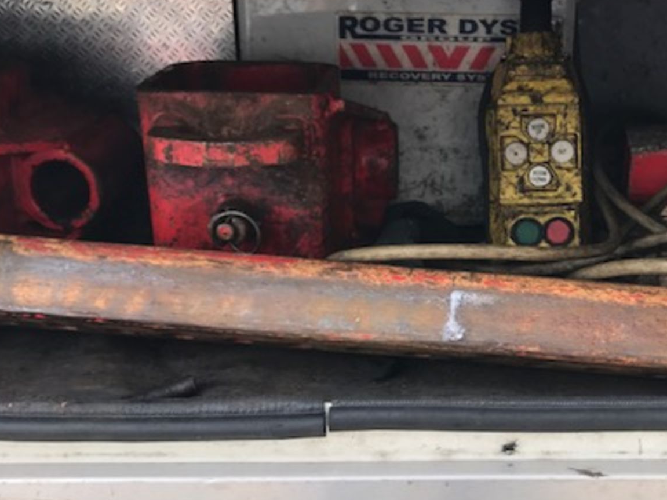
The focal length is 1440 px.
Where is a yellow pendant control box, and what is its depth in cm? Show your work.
Position in the image: (535, 145)
Edge pixels: (533, 32), (538, 245)
Apparent size = sqrt((538 - 533)^2 + (245 - 32)^2) = 213 px
Physical size ≈ 19.0 cm
Distance from the camera = focal length * physical size / apparent size = 1440 * 19.0 / 213 = 128.5 cm
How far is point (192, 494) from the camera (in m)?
1.054
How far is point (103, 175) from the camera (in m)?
1.303
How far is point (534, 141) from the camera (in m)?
1.274
